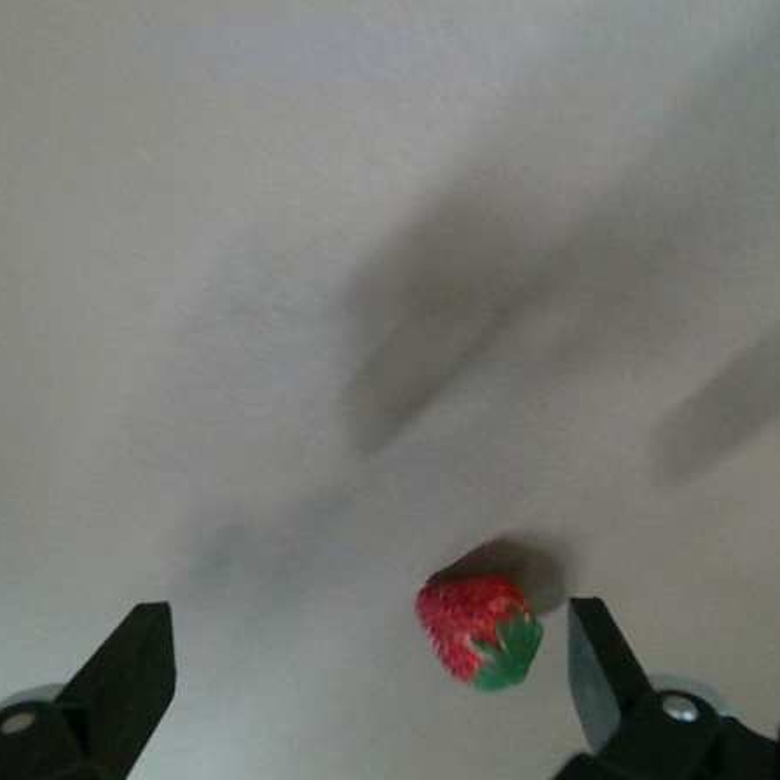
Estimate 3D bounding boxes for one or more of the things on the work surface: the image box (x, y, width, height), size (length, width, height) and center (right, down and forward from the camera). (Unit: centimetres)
- red strawberry: [415, 576, 128, 115], [3.1, 2.6, 2.0], [2.6, 6.7, 19.3] cm

